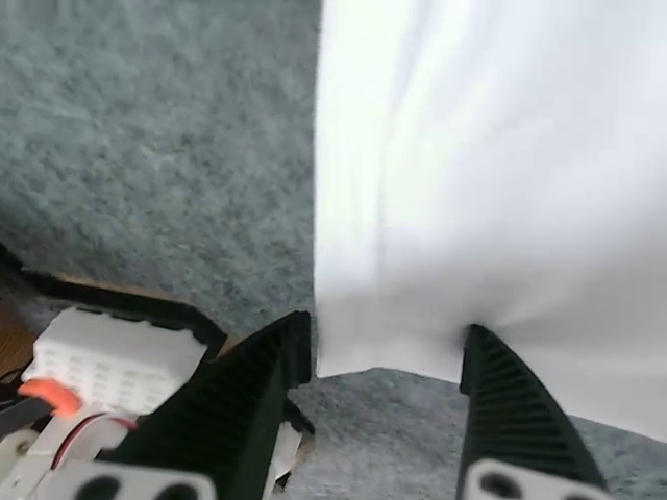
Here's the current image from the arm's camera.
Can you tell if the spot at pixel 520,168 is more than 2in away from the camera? yes
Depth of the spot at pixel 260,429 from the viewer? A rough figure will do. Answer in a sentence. Along the camera's viewing axis, the spot at pixel 260,429 is 4in out.
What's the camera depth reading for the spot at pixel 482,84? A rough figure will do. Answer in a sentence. The distance between the lens and the spot at pixel 482,84 is 3in.
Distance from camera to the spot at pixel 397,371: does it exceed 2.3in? yes
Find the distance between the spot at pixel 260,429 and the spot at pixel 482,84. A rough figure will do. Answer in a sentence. The estimated distance from the spot at pixel 482,84 to the spot at pixel 260,429 is 3in.
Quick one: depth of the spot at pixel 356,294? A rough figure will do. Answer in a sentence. Measured from the camera, the spot at pixel 356,294 is 5in away.
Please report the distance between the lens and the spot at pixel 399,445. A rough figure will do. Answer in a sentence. The picture puts the spot at pixel 399,445 at a depth of 7in.
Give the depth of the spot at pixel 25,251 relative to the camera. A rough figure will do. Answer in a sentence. From the look of it, the spot at pixel 25,251 is 6in from the camera.
